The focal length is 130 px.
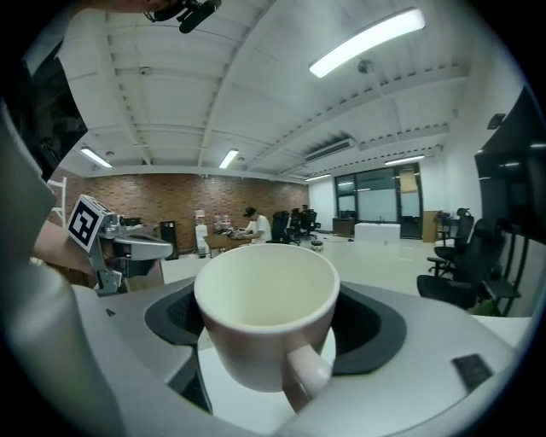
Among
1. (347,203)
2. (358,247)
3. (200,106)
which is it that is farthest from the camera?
(347,203)

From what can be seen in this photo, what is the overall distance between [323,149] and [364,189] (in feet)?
8.942

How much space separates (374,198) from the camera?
12.989 ft

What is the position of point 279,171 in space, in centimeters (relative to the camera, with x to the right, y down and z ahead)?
(43.1, -188.9, 511.0)

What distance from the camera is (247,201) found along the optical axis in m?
4.626

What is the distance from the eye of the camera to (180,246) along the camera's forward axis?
3371mm

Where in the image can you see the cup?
[266, 317]

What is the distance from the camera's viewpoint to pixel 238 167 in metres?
4.358

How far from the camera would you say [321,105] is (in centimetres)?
166.7

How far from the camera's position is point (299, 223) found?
4.280 metres

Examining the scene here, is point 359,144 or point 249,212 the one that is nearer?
point 249,212

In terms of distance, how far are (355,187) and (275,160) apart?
3361 mm

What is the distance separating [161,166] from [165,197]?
3.055ft

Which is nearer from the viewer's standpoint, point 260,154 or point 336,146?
point 336,146

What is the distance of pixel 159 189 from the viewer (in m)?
3.013

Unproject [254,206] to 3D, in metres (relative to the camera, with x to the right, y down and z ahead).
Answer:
(-0.533, -0.408, 4.769)

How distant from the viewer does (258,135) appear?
2646 mm

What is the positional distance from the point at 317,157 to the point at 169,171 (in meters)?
4.256
